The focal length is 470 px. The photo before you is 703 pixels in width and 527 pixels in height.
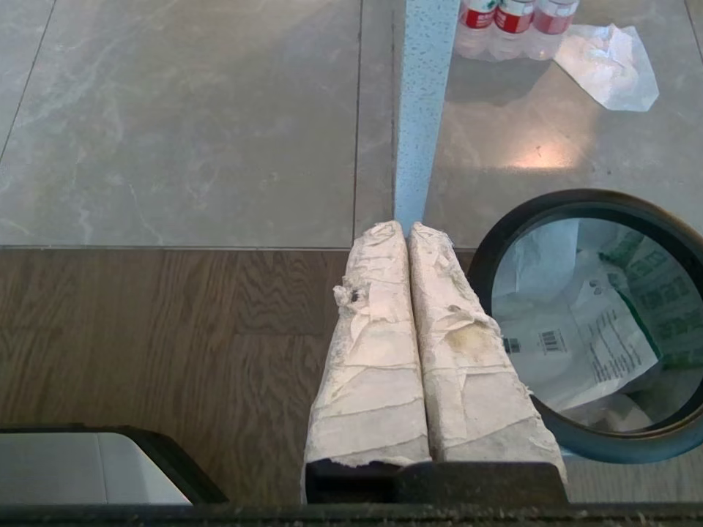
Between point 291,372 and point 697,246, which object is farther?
point 291,372

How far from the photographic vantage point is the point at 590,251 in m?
0.430

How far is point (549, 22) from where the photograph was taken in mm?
744

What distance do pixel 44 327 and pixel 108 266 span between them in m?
0.124

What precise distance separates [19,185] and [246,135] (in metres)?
0.383

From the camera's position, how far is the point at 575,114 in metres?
0.785

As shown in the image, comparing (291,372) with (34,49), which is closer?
(291,372)

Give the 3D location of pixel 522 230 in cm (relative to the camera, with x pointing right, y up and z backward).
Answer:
(13.2, 2.5, -35.9)

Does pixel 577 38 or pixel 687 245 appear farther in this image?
pixel 577 38

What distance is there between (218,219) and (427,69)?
46.4cm

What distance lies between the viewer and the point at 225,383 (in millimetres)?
653

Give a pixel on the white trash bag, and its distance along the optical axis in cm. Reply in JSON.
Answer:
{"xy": [588, 345], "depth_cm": 41.2}

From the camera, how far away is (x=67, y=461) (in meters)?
0.394

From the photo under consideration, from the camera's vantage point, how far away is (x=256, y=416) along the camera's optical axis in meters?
0.635

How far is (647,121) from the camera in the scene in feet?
2.541

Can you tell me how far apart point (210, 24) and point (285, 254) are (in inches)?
19.76

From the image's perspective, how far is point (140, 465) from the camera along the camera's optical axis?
0.390 m

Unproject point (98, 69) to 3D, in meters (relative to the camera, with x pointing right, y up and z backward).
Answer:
(-0.464, 0.355, -0.869)
